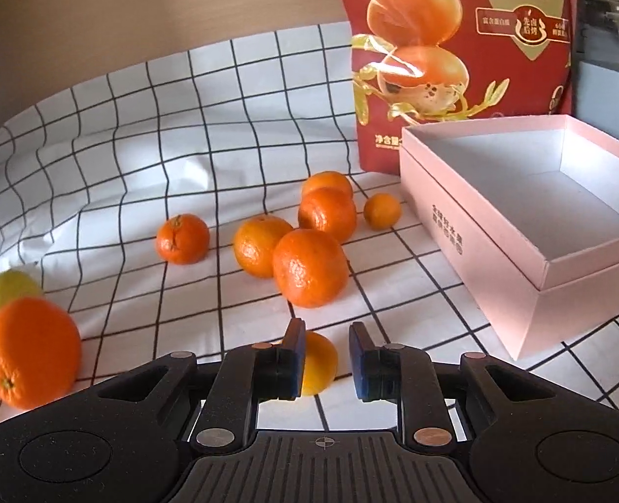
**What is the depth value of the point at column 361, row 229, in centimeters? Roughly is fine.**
30 centimeters

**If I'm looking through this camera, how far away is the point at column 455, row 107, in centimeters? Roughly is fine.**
30 centimeters

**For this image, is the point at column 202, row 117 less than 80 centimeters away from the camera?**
yes

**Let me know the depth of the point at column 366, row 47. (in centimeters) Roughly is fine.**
30 centimeters

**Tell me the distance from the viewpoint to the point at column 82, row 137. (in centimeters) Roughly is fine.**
31 centimeters

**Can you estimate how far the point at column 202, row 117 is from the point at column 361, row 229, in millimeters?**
201 millimeters

